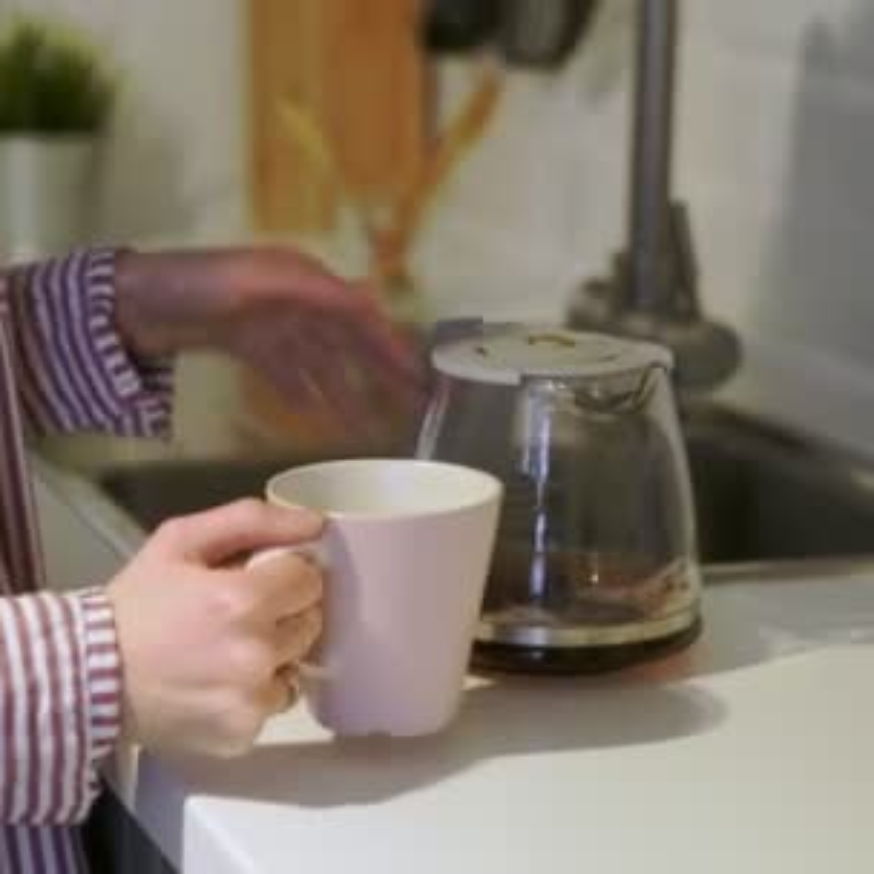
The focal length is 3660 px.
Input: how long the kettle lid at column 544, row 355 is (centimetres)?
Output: around 9.5 cm
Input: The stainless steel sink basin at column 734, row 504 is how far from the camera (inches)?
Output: around 72.8 in
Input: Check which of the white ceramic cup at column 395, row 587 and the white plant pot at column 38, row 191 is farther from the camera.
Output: the white plant pot
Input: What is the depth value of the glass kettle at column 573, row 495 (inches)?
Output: around 58.1 in
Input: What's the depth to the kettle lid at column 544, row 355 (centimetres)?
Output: around 146.4 cm
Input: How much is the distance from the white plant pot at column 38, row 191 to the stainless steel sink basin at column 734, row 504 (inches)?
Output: around 25.0 in
